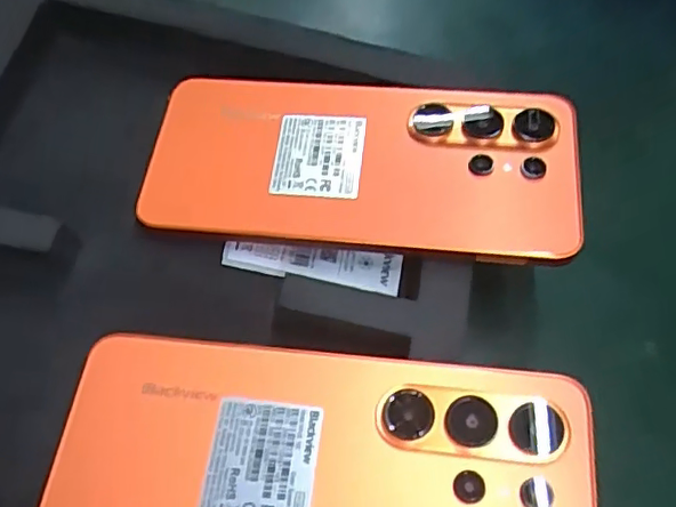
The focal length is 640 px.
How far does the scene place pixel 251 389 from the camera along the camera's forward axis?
0.712 ft

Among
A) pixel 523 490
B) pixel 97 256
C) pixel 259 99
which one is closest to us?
pixel 523 490

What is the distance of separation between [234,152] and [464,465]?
0.15 m

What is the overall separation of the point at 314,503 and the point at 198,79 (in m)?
0.18

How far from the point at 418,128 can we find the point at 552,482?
0.459 ft

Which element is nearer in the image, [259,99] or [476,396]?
[476,396]

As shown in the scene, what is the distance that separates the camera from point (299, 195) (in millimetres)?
254

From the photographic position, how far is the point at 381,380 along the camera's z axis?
21.5 cm

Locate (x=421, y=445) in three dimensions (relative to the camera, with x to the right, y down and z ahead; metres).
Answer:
(0.027, 0.061, 0.203)

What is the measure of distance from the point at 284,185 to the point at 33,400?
0.12 metres

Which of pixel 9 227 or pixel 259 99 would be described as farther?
pixel 259 99

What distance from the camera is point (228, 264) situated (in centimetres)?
26.0

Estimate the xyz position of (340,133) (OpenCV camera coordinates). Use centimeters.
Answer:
(0.1, -4.9, 26.3)

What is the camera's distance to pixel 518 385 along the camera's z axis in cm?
20.8

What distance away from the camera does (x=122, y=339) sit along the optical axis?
0.750 ft

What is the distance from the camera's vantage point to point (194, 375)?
0.723ft

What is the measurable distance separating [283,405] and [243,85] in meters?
0.14

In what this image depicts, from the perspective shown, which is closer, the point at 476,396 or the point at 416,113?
the point at 476,396

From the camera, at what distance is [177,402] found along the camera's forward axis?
217 millimetres

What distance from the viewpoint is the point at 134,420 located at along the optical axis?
215mm

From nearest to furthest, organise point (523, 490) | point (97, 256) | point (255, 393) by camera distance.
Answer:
1. point (523, 490)
2. point (255, 393)
3. point (97, 256)

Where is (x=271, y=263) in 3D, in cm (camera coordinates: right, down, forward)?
(-2.7, 0.4, 26.1)

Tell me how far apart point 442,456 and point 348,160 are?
118 mm
